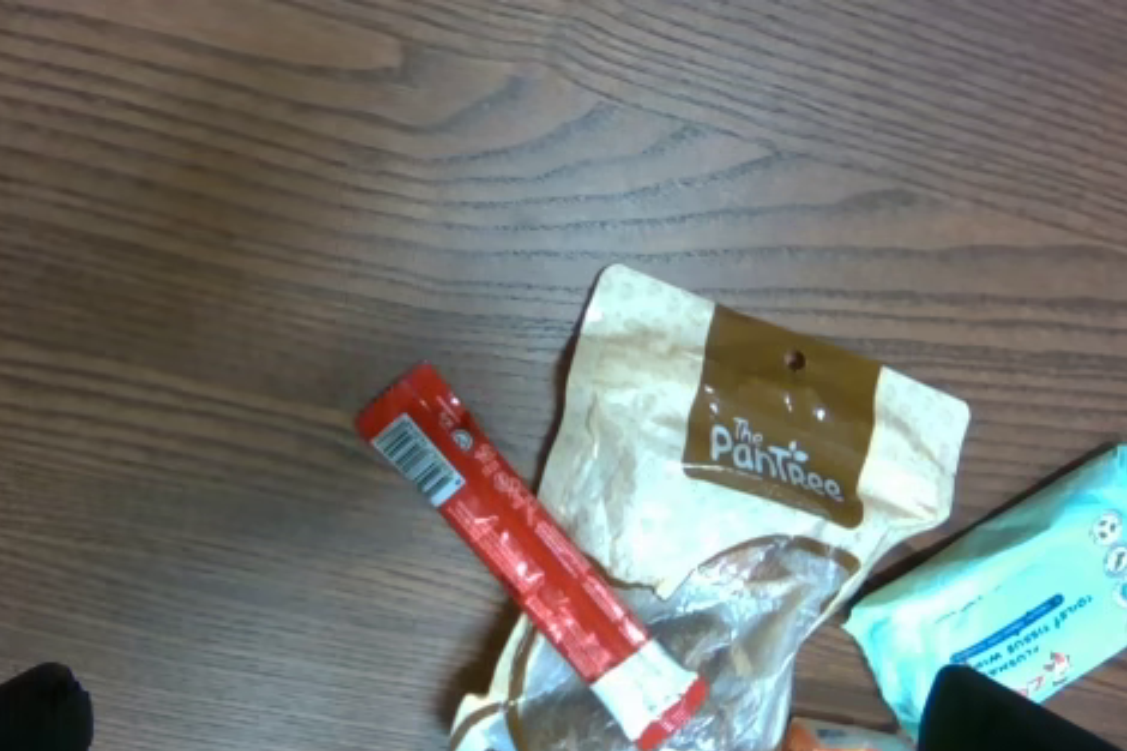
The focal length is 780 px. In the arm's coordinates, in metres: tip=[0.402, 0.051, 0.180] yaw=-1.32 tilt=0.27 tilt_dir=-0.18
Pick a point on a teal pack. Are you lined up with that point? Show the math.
Teal pack: pixel (1061, 579)
Spot straight below the gripper: (430, 423)
Gap right in the image ≈ 0.238 m
Gap up in the image ≈ -0.060 m
Image right, in the arm's axes = (cos(yaw), sin(yaw)) = (cos(-1.32), sin(-1.32)) = (0.248, -0.969)
Image up, in the arm's axes = (-sin(yaw), cos(yaw)) = (0.969, 0.248)
Move = gap right × image right + gap up × image up = 0.238 × (0.248, -0.969) + (-0.060) × (0.969, 0.248) = (0.001, -0.246) m
New position = tip + move = (0.402, 0.051) + (0.001, -0.246) = (0.403, -0.195) m
Distance to move = √(0.001² + (-0.246)²) = 0.246 m
Lined up (within 0.02 m)? 0.246 ≥ 0.02, so no
